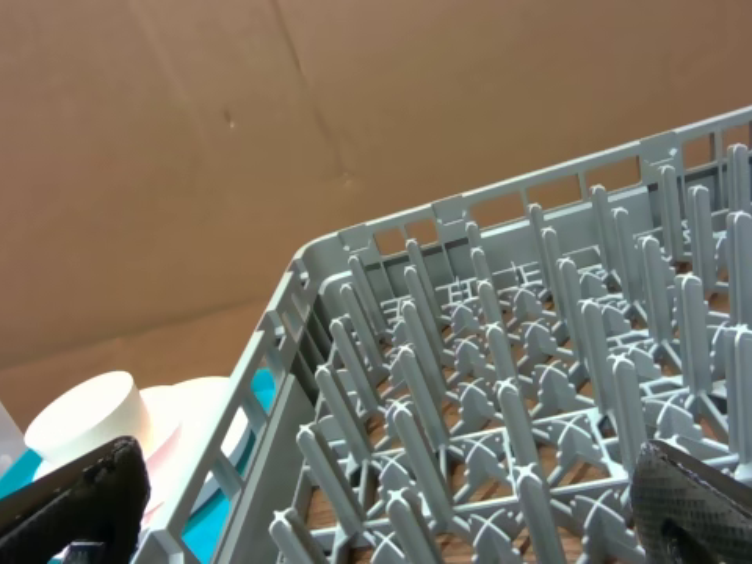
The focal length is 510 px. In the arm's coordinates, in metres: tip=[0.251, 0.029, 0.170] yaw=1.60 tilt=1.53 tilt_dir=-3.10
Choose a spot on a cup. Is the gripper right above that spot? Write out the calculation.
Cup: pixel (86, 414)
Spot straight below the gripper: below the picture
Offset right in the picture ≈ -0.255 m
Offset up in the picture ≈ 0.202 m
Picture right, in the arm's axes = (cos(yaw), sin(yaw)) = (cos(1.60), sin(1.60)) = (-0.029, 1.000)
Picture up, in the arm's axes = (-sin(yaw), cos(yaw)) = (-1.000, -0.029)
Move = offset right · picture right + offset up · picture up = -0.255 · (-0.029, 1.000) + 0.202 · (-1.000, -0.029) = (-0.195, -0.261) m
Goal = tip + move = (0.251, 0.029) + (-0.195, -0.261) = (0.056, -0.232) m
Length of the move = √((-0.195)² + (-0.261)²) = 0.326 m
Lined up (within 0.02 m)? 0.326 ≥ 0.02, so no
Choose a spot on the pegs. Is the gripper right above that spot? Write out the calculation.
Pegs: pixel (549, 376)
Spot straight below the gripper: below the picture
Offset right in the picture ≈ 0.055 m
Offset up in the picture ≈ 0.192 m
Picture right, in the arm's axes = (cos(yaw), sin(yaw)) = (cos(1.60), sin(1.60)) = (-0.029, 1.000)
Picture up, in the arm's axes = (-sin(yaw), cos(yaw)) = (-1.000, -0.029)
Move = offset right · picture right + offset up · picture up = 0.055 · (-0.029, 1.000) + 0.192 · (-1.000, -0.029) = (-0.194, 0.049) m
Goal = tip + move = (0.251, 0.029) + (-0.194, 0.049) = (0.057, 0.078) m
Length of the move = √((-0.194)² + 0.049²) = 0.200 m
Lined up (within 0.02 m)? 0.200 ≥ 0.02, so no
